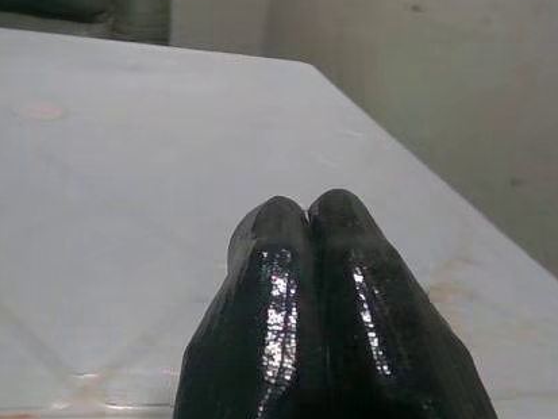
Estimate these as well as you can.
Would the spot at pixel (15, 393) be farther from the viewpoint than the spot at pixel (218, 319)?
Options: Yes | No
-> Yes
Which is the far one, the spot at pixel (135, 337) or the spot at pixel (369, 281)?
Options: the spot at pixel (369, 281) | the spot at pixel (135, 337)
-> the spot at pixel (135, 337)
So is the spot at pixel (458, 262) further from the camera than 290 millimeters, would you say?
Options: No | Yes
-> Yes
